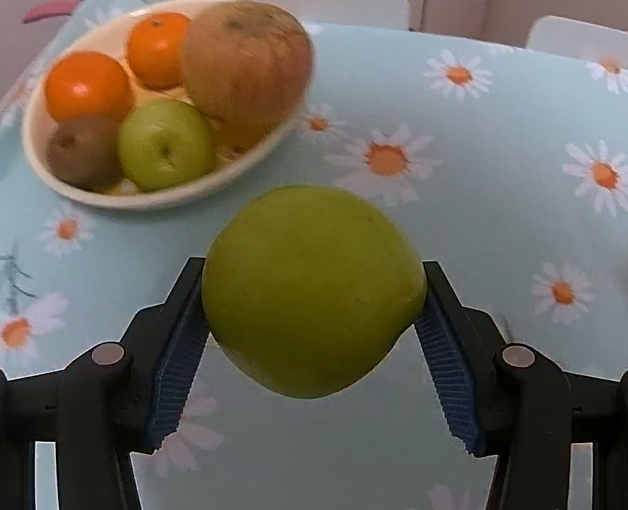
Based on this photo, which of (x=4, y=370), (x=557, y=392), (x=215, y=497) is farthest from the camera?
(x=4, y=370)

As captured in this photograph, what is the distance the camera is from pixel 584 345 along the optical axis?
0.203 m

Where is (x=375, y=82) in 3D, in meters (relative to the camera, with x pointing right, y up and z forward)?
(0.044, 0.121, 0.296)

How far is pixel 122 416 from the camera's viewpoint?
68 millimetres

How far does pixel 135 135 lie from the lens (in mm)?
207

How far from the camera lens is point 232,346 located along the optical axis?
9.1cm

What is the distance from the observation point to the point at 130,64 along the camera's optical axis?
0.269 metres

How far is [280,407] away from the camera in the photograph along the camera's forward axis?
0.656 feet

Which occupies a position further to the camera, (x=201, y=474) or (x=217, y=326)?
(x=201, y=474)

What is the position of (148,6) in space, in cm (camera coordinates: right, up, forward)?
(-13.6, 19.4, 30.1)

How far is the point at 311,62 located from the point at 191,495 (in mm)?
220

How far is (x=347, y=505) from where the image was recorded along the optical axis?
178 millimetres

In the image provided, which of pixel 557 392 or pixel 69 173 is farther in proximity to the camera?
pixel 69 173

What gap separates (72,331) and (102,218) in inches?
2.86

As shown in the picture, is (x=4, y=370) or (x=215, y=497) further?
(x=4, y=370)

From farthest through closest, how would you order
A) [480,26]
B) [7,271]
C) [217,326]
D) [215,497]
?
1. [480,26]
2. [7,271]
3. [215,497]
4. [217,326]

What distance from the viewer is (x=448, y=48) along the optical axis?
310mm

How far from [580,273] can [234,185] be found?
208mm

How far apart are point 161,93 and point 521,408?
29.9 cm

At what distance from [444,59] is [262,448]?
0.289 metres

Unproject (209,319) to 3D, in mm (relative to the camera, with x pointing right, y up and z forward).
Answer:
(-22, -15, 95)

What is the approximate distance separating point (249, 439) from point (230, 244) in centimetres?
13.5

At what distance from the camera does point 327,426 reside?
0.640 feet
